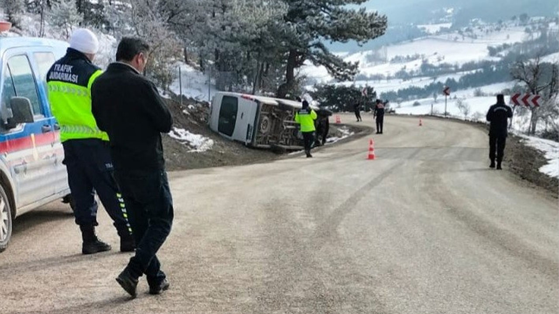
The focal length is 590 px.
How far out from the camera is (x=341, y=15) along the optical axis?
3638 cm

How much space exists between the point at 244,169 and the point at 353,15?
22.5 meters

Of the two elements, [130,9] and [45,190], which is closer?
[45,190]

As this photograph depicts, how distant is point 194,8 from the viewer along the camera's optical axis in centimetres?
3538

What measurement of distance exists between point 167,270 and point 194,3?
31926 mm

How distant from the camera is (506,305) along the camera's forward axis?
193 inches

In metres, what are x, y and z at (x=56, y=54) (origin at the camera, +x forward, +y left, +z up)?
(7.26, 2.76, 1.27)

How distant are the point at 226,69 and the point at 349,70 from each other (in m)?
8.70

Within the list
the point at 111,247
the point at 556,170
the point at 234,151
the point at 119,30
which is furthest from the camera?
the point at 119,30

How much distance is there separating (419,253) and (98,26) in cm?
3336

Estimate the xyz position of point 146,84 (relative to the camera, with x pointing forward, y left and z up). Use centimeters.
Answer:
(413, 94, 51)

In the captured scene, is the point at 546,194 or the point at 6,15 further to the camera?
the point at 6,15

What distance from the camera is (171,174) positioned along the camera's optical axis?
14.2 meters

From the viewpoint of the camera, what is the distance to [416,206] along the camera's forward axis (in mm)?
9648

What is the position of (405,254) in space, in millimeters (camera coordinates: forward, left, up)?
(6371, -1370, -1061)

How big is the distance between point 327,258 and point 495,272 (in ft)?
5.52

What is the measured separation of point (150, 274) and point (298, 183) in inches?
308

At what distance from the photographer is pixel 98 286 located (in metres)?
4.81

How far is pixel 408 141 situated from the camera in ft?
93.1

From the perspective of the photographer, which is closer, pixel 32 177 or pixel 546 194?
pixel 32 177

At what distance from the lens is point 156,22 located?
30156 mm

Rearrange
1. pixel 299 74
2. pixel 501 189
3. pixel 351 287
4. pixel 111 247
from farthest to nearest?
pixel 299 74
pixel 501 189
pixel 111 247
pixel 351 287

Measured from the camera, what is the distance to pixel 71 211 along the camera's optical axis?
323 inches
